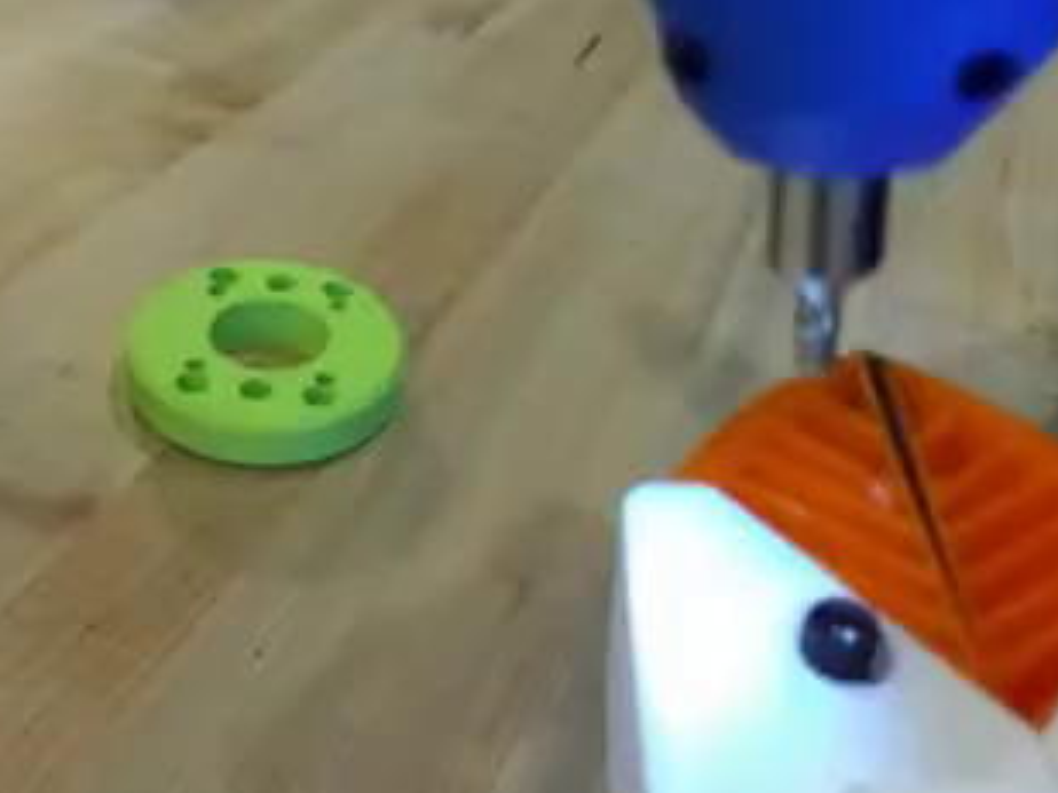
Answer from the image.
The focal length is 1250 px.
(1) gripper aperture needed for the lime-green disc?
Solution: 8.4 cm
